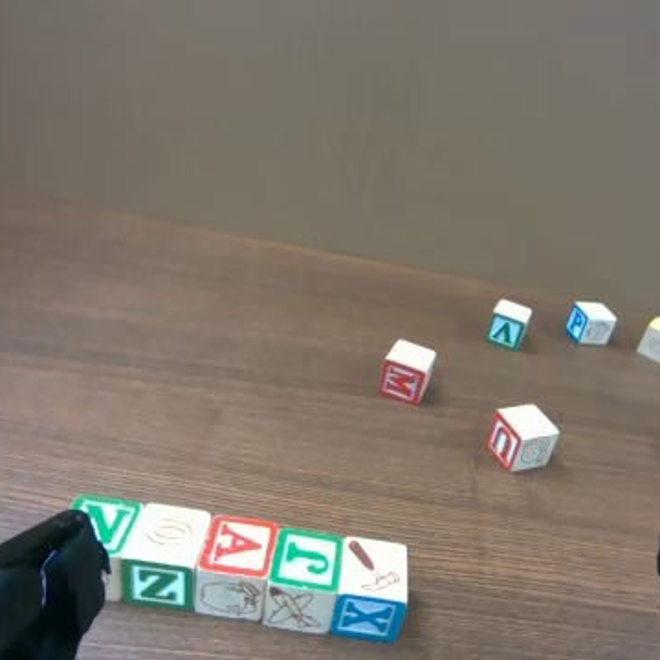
(1) In this image, how far are the gripper's fingertips from the blue-faced cube @ (373,596) in centimetres? Number only.
Solution: 17
(2) Do we move right or left to line up with the red-faced cube @ (409,363)?
Solution: right
(3) If the end effector travels 65cm straight along where it's pointed, does it stop short of the red-faced cube @ (409,363)?
Solution: no
